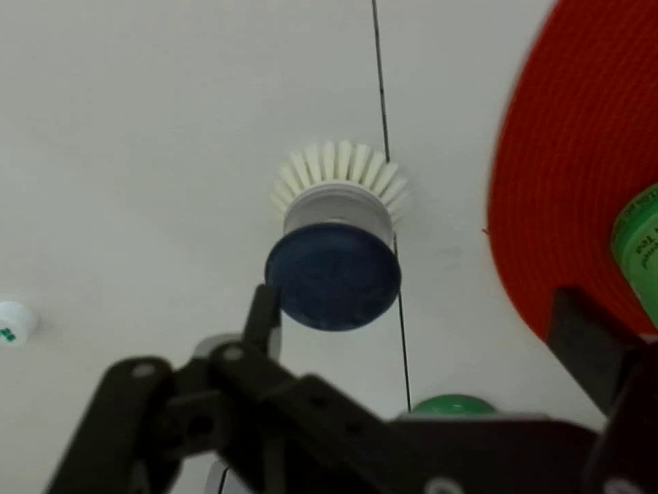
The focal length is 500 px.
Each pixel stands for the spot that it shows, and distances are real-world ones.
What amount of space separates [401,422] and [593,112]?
197mm

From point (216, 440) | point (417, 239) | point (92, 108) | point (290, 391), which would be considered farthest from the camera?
point (417, 239)

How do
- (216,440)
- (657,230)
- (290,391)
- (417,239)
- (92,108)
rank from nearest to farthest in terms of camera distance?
(290,391), (216,440), (657,230), (92,108), (417,239)

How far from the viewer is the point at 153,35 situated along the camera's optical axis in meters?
0.23

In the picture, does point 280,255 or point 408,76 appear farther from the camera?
point 408,76

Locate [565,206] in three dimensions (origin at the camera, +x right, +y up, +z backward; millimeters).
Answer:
(121, 21, -260)

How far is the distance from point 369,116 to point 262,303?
0.14 m

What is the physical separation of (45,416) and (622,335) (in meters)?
0.44

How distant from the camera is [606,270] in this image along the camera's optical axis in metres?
0.28

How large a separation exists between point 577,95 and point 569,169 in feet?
0.12

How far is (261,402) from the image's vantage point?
93mm

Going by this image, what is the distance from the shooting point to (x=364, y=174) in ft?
0.83

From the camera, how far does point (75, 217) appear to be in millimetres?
294

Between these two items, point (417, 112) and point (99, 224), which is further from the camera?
point (99, 224)

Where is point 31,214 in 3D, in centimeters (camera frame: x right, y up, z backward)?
(-17.5, 1.9, -29.4)

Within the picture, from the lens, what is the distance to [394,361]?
0.35m

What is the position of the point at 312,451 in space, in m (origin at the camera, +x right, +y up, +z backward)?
(-0.003, -0.034, -0.083)

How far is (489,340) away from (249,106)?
0.691 ft

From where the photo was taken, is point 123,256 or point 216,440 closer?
point 216,440

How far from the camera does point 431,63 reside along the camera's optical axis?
22.9 cm

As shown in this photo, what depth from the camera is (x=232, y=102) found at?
0.806ft

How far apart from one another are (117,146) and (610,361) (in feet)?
0.79

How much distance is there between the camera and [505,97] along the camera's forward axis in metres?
0.24
